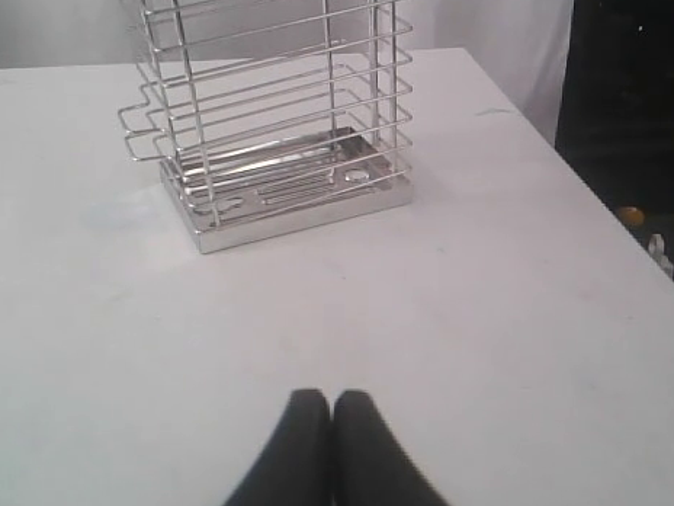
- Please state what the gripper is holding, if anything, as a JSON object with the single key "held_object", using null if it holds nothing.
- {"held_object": null}
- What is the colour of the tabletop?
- White.
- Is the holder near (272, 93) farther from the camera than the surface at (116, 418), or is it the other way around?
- the holder near (272, 93)
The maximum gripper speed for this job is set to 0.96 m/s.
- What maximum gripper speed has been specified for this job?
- 0.96 m/s
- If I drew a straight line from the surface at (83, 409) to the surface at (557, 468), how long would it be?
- roughly 21.8 cm
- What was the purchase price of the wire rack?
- Cannot be determined from the photo.
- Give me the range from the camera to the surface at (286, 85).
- roughly 66.2 cm
